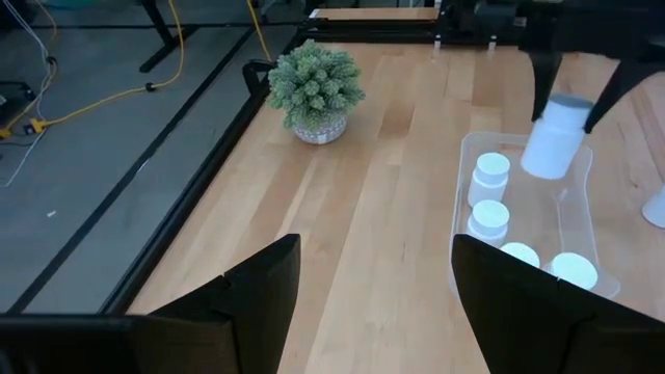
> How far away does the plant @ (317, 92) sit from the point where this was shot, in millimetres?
Approx. 493 millimetres
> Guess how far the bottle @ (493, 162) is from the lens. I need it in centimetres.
Approx. 40.2 centimetres
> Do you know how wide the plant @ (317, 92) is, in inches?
Approx. 5.5 inches
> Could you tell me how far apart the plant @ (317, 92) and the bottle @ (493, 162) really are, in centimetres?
Approx. 25.9 centimetres
